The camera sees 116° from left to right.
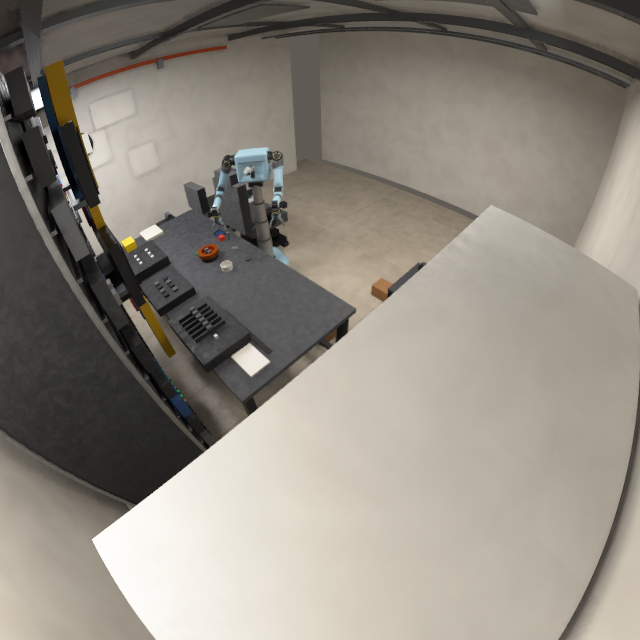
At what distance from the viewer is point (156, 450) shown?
164.7cm

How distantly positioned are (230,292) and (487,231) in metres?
2.060

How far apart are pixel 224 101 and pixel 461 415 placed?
5.552m

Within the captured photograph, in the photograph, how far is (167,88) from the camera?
11.015 feet

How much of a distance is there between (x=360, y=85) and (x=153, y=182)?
4115 mm

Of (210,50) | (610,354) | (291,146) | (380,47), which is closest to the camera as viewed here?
(610,354)

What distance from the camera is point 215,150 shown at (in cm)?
459.8

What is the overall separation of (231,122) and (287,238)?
244.6 cm

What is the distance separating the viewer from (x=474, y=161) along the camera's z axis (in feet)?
14.047

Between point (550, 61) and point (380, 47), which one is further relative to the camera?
point (380, 47)

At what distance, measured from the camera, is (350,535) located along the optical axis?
1.082 feet

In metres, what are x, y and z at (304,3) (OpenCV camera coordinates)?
(-0.140, -2.849, 1.812)

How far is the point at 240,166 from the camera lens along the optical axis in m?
2.635

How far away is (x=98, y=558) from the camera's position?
99.3 centimetres

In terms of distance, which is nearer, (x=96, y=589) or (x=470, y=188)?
(x=96, y=589)

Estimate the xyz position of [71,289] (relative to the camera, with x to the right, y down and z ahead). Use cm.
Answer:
(-88.4, -10.9, 87.6)

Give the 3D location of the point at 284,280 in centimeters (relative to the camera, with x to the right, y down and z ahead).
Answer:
(-28.9, -32.2, 254.4)

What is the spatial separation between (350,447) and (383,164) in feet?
20.512

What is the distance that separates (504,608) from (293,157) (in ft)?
22.402

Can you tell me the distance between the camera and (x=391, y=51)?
12.851 ft

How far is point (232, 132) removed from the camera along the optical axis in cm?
461.5

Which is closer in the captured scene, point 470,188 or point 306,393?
point 306,393

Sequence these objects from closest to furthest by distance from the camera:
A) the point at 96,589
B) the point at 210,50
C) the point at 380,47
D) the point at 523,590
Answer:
the point at 523,590 < the point at 96,589 < the point at 210,50 < the point at 380,47
